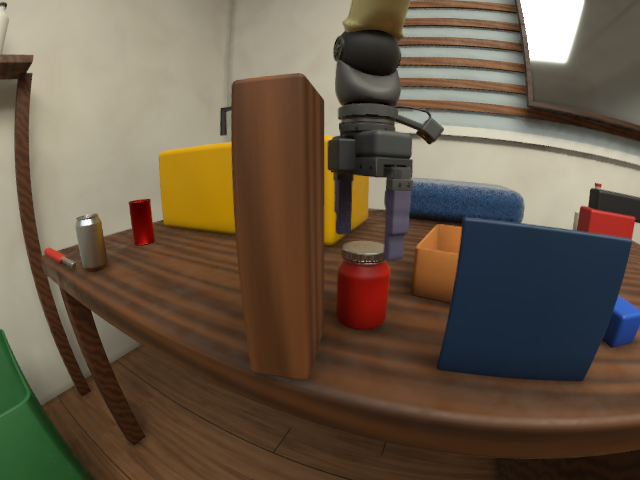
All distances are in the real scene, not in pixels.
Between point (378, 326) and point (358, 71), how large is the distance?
30.3 cm

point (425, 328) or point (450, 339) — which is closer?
point (450, 339)

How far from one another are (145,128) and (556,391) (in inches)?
71.98

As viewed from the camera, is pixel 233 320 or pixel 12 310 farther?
pixel 12 310

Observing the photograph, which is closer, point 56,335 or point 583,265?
point 583,265

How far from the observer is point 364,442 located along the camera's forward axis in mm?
922

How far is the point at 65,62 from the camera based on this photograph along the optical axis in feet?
2.643

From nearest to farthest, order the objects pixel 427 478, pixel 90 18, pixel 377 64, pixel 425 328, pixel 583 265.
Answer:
pixel 583 265 → pixel 377 64 → pixel 425 328 → pixel 427 478 → pixel 90 18

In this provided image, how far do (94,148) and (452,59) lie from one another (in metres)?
1.886

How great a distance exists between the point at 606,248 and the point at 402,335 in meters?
0.250

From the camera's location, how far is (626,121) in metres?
0.839

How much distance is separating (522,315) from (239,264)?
0.259 meters

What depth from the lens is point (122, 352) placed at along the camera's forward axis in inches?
51.87

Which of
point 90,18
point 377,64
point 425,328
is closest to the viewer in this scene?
point 377,64

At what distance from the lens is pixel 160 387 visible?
1.141 metres

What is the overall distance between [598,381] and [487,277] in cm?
20.6

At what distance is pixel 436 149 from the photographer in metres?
1.481

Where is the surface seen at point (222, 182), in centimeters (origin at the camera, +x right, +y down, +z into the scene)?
(-26.4, -15.6, 75.7)

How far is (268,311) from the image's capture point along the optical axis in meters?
0.246

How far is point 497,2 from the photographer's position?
1058 mm

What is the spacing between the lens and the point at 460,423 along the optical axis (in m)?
0.202

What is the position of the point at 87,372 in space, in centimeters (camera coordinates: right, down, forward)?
(-121.4, 69.2, 108.9)

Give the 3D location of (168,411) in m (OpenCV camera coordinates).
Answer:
(-0.655, 0.742, 1.006)
